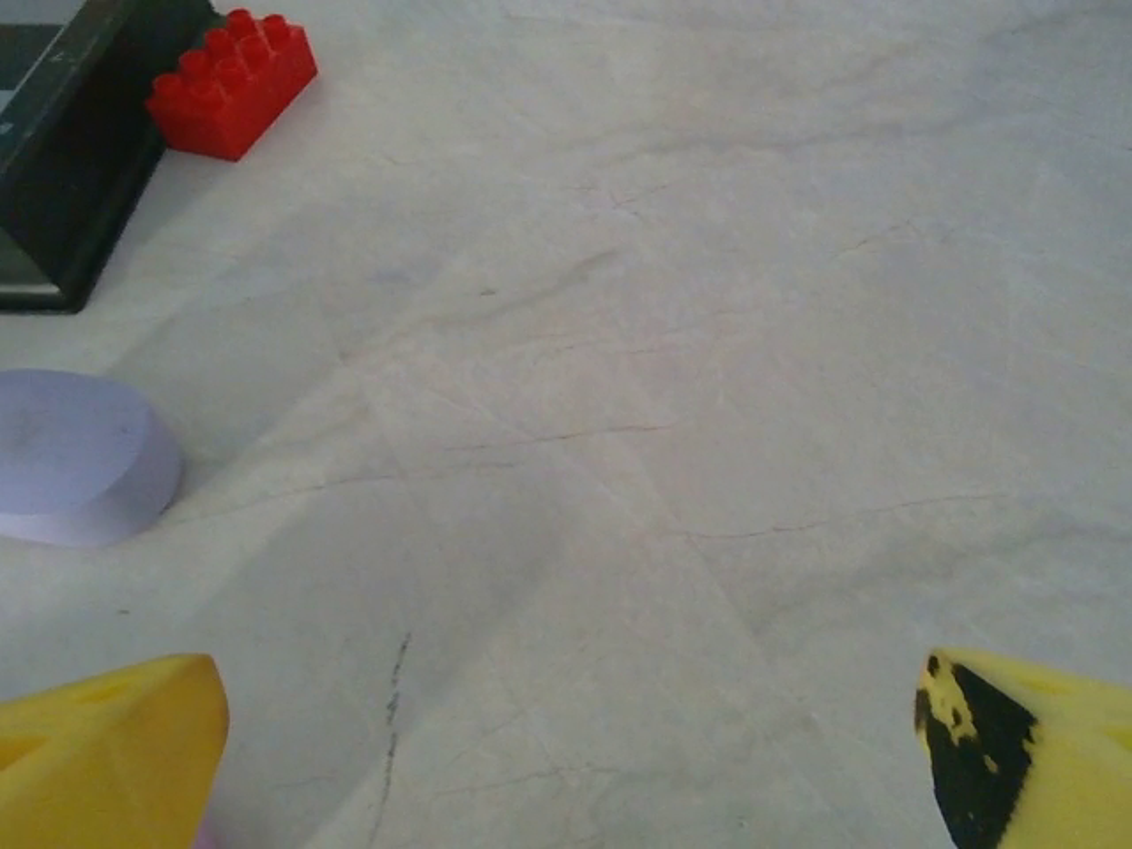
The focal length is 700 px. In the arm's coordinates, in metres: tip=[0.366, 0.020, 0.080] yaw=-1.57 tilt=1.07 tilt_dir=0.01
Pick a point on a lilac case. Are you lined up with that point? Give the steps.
Lilac case: pixel (71, 464)
Going straight down, the gripper lands at: (570, 771)
Offset right in the picture ≈ -0.116 m
Offset up in the picture ≈ 0.061 m
Picture right, in the arm's axes = (cos(yaw), sin(yaw)) = (cos(-1.57), sin(-1.57)) = (0.001, -1.000)
Picture up, in the arm's axes = (-sin(yaw), cos(yaw)) = (1.000, 0.001)
Move = offset right · picture right + offset up · picture up = -0.116 · (0.001, -1.000) + 0.061 · (1.000, 0.001) = (0.061, 0.116) m
Goal = tip + move = (0.366, 0.020) + (0.061, 0.116) = (0.427, 0.136) m
Length of the move = √(0.061² + 0.116²) = 0.131 m
Lined up (within 0.02 m)? 0.131 ≥ 0.02, so no
